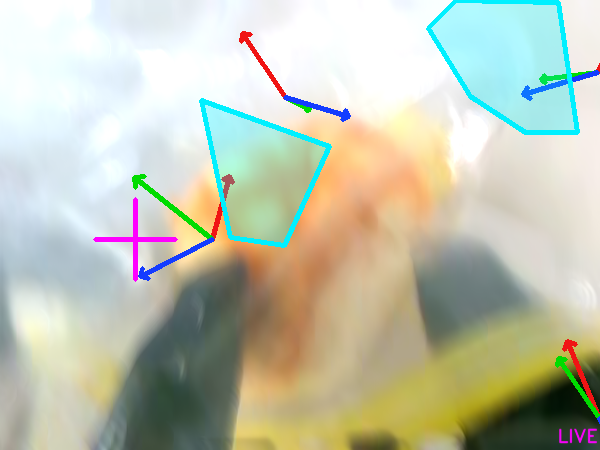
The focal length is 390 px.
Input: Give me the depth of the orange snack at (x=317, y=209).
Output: 4.1 inches
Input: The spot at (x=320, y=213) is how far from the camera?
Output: 4.1 inches
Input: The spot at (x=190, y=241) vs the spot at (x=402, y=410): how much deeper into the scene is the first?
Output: 1.0 inches
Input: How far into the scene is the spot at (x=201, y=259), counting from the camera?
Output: 4.0 inches
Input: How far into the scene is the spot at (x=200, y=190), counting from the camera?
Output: 4.3 inches
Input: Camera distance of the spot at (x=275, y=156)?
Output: 4.4 inches
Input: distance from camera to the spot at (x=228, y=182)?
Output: 4.2 inches
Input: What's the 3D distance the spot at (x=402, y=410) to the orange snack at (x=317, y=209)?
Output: 2.0 inches
